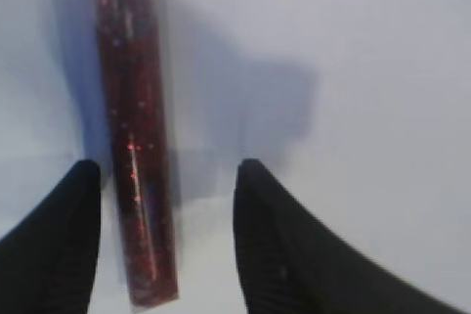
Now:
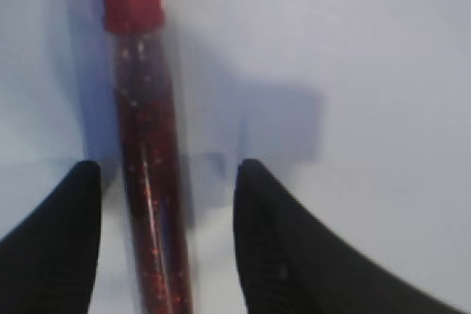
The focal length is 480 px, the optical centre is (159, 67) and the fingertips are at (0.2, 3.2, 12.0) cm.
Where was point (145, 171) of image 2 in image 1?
[128, 114]
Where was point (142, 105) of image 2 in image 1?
[124, 44]
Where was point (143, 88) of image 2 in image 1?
[126, 26]
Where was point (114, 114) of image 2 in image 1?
[98, 64]
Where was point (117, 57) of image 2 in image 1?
out of view
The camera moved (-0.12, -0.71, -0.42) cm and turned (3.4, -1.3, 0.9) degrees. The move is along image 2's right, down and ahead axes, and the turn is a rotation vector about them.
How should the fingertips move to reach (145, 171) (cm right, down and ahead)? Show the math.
Match in image 1: (128, 114)
Lens distortion: small
With the camera's turn undone = (128, 114) rotated by (-3.4, 1.3, -0.9) degrees = (140, 143)
Parallax in y = 143 - 171 = -28 px
Pixels from centre = 143 - 67 = 76 px
Depth = (focal length * move down - pixels from centre * move ahead) / parallax = (480 * (-0.71) - 76 * (-0.42)) / (-28) = (-340.8 - (-31.92)) / (-28) = -308.88 / (-28) = 11.0 cm
Right of the camera = (x - centre x) * depth / focal length = (145 - 159) * 11.0 / 480 = -0.3 cm
Down from the camera = (y - centre y) * depth / focal length = (171 - 67) * 11.0 / 480 = 2.4 cm
From the fingertips = (right, down, depth) - fingertips = (-0.3, 2.4, 11.0) - (0.2, 3.2, 12.0) = (-0.5, -0.8, -1.0) cm
Between the fingers? maybe
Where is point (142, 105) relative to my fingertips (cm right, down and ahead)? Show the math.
Match in image 1: (124, 44)
Lens distortion: small
With the camera's turn undone = (124, 44) rotated by (-3.4, 1.3, -0.9) degrees = (135, 73)
Parallax in y = 73 - 105 = -32 px
Pixels from centre = 73 - 67 = 6 px
Depth = (focal length * move down - pixels from centre * move ahead) / parallax = (480 * (-0.71) - 6 * (-0.42)) / (-32) = (-340.8 - (-2.52)) / (-32) = -338.28 / (-32) = 10.6 cm
Right of the camera = (x - centre x) * depth / focal length = (142 - 159) * 10.6 / 480 = -0.4 cm
Down from the camera = (y - centre y) * depth / focal length = (105 - 67) * 10.6 / 480 = 0.8 cm
From the fingertips = (right, down, depth) - fingertips = (-0.4, 0.8, 10.6) - (0.2, 3.2, 12.0) = (-0.6, -2.4, -1.4) cm
Between the fingers? no
